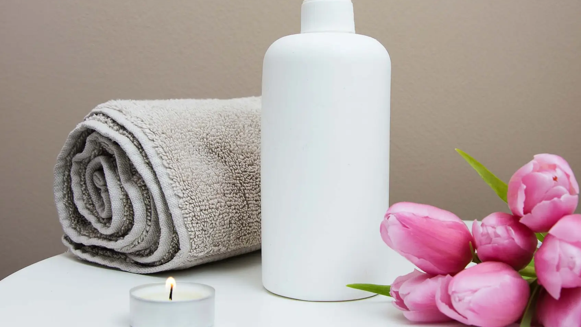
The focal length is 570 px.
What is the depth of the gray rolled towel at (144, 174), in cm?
49.1
